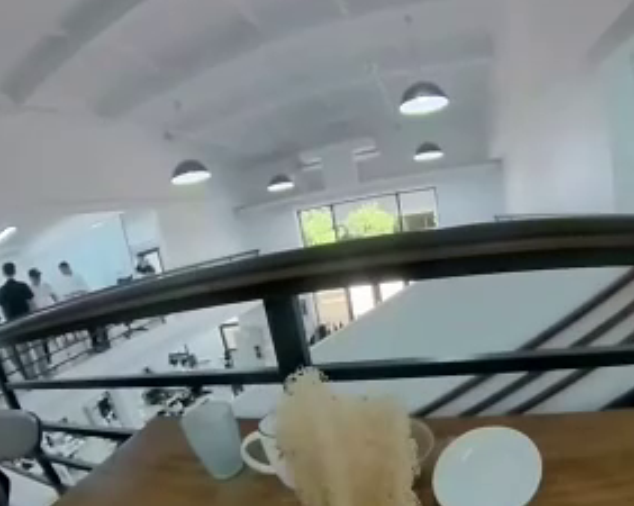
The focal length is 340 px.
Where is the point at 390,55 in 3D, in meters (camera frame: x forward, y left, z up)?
(3.881, -0.781, 2.310)

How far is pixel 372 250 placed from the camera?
1.749ft

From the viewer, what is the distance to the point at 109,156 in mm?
4139

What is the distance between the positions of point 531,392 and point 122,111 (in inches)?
193.81

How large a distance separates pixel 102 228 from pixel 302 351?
191.52 inches

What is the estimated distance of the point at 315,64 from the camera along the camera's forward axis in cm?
391.7

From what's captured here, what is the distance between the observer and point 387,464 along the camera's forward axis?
10.1 centimetres

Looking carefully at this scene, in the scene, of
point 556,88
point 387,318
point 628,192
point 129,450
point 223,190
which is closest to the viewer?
point 129,450

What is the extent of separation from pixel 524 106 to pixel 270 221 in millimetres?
4080

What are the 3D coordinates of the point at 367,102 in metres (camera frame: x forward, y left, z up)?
(4.651, -0.640, 2.040)

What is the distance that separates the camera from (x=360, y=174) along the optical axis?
5574mm

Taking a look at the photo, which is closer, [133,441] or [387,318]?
[133,441]

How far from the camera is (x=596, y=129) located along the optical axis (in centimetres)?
238.2

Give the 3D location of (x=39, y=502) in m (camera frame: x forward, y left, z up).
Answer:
(1.429, 1.799, -1.372)

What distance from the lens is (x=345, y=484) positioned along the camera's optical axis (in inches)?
3.64

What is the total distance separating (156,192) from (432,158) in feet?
12.93

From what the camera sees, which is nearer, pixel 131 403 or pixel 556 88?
pixel 556 88

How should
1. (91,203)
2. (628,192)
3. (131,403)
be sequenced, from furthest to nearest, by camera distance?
(91,203)
(131,403)
(628,192)

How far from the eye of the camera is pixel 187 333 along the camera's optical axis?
15.571ft

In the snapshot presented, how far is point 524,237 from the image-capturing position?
462 mm

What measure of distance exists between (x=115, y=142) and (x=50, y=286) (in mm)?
1959

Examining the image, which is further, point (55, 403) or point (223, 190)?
point (223, 190)

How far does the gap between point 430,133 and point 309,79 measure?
6.564 feet
